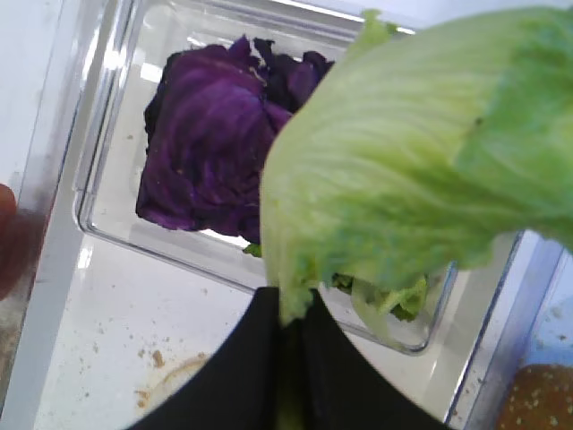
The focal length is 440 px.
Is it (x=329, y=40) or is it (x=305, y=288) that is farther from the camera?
(x=329, y=40)

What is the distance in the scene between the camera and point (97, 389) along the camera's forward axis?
0.294m

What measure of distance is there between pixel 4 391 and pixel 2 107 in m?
0.196

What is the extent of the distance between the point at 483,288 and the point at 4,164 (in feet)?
1.032

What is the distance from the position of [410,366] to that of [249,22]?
219mm

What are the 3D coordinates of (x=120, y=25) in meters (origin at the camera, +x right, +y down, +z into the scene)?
(-0.104, -0.109, 0.273)

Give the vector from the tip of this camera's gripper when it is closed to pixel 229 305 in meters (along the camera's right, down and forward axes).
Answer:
(-0.037, 0.032, 0.153)

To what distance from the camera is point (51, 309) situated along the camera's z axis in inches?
11.61

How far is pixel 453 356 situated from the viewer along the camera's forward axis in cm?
24.3

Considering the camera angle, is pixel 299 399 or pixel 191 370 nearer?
pixel 299 399

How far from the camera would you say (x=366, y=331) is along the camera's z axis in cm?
25.4

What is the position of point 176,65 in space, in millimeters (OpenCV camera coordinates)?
(-58, -70, 228)

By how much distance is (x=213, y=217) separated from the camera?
0.235 meters

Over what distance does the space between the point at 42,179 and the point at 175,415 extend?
0.276 metres

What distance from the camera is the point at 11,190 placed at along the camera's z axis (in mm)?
295

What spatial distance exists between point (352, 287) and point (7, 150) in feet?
0.812

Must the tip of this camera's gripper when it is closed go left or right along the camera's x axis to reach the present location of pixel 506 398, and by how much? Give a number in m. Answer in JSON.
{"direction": "right", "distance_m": 0.103}

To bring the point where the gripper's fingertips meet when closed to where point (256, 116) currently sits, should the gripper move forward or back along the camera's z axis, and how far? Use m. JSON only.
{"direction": "forward", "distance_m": 0.095}

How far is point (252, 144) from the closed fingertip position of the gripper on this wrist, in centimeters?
11.7

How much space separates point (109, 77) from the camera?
27.7 centimetres

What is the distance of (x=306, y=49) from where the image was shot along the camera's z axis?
249 mm

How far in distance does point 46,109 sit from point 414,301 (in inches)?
10.15

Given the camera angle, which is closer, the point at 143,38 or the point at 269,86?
the point at 269,86

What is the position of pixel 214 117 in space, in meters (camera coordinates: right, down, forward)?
(-0.037, -0.042, 0.218)

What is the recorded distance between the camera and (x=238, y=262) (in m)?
0.270

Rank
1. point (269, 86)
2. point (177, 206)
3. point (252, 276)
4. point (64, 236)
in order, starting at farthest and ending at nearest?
point (64, 236) > point (252, 276) > point (177, 206) > point (269, 86)

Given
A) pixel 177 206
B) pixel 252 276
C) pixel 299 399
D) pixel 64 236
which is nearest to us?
pixel 299 399
